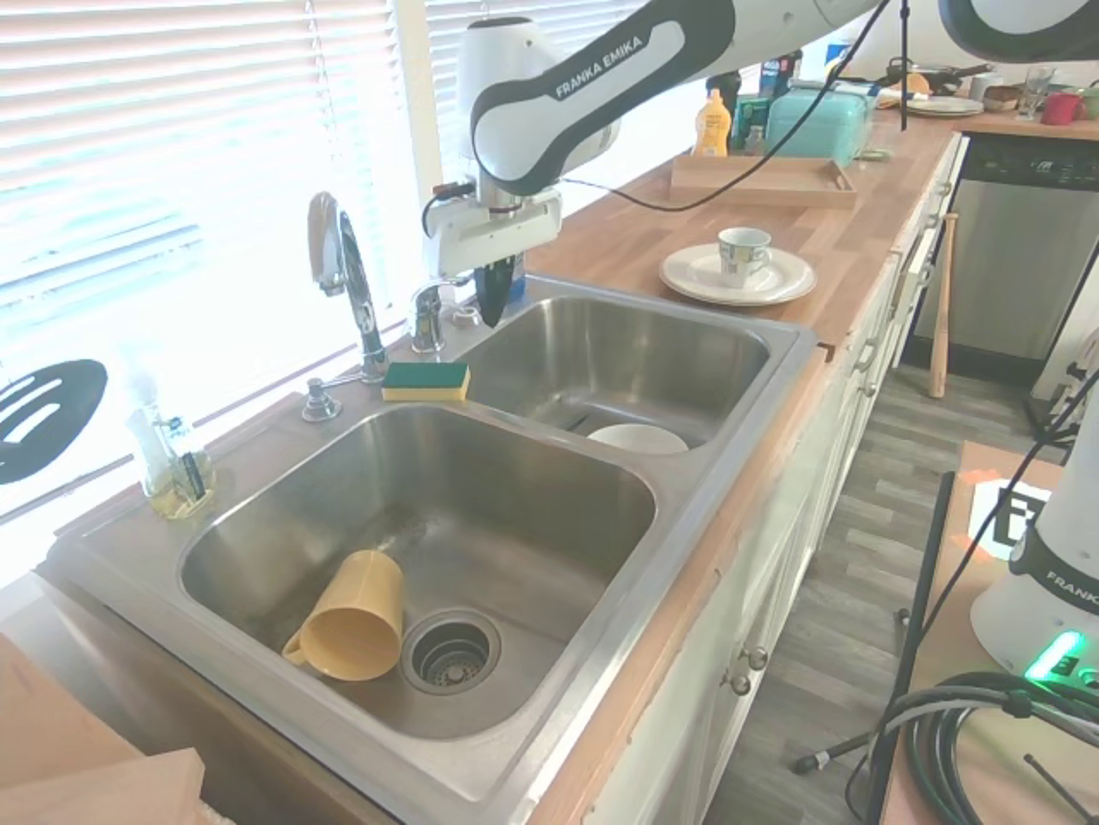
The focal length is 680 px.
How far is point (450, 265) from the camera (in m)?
0.77
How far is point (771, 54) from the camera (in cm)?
54.8
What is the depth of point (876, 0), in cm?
50.7
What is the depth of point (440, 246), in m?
0.74
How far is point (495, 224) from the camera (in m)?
0.79
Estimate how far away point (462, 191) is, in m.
0.74
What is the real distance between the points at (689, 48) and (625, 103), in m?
0.06
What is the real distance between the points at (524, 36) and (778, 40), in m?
0.25
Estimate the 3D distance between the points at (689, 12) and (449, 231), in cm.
33.3
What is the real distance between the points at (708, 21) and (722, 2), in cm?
1.5
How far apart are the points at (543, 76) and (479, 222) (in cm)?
22.3
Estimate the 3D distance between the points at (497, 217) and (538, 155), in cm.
19.4
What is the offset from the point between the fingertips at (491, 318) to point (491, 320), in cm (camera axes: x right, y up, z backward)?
0.1, -0.4, 1.5
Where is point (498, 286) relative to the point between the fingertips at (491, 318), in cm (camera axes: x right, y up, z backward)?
1.2, 3.6, 3.6
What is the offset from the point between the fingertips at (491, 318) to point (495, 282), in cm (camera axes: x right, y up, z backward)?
0.8, 3.9, 4.5
